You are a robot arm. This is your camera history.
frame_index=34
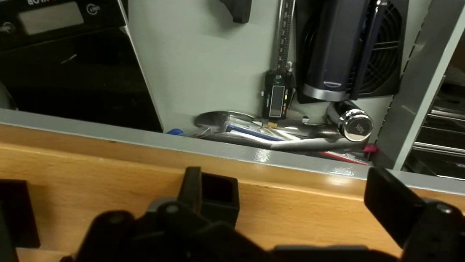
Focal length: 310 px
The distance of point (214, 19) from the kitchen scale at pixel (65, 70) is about 0.18 m.
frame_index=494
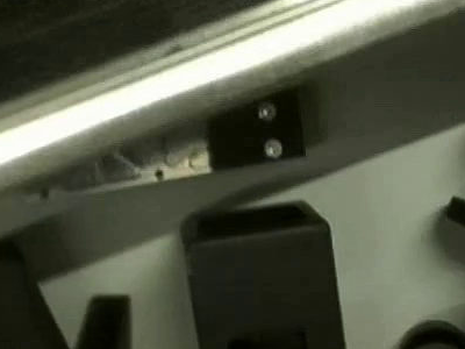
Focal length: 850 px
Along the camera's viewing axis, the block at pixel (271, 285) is 0.26 m out.
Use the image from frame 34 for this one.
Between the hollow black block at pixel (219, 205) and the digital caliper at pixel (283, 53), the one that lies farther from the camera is the digital caliper.
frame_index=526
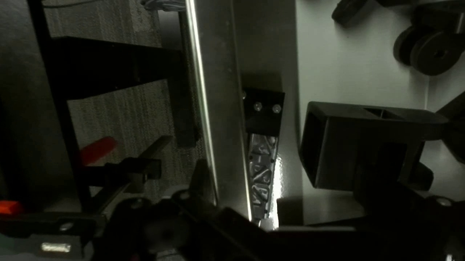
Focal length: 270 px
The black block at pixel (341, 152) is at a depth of 0.15 m.
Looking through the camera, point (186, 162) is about 1.09 m away.
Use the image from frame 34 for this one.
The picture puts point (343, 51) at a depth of 0.33 m.
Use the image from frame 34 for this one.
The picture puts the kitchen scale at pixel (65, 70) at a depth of 0.34 m.
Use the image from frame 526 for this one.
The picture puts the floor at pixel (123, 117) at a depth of 1.05 m.
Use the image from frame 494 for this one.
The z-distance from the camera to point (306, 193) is 0.30 m.
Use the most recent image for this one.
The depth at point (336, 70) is 0.18 m.
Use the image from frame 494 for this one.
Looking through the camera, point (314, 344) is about 0.26 m away.
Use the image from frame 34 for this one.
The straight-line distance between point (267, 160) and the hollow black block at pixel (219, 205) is 0.10 m.
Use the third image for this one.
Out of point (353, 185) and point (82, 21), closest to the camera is point (353, 185).
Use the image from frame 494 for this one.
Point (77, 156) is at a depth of 0.22 m.
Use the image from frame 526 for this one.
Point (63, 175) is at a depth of 0.21 m.
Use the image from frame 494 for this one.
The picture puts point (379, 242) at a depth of 0.30 m.
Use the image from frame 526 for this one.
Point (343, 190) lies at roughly 0.15 m from the camera.
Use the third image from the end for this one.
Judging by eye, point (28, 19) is 0.32 m from the camera.
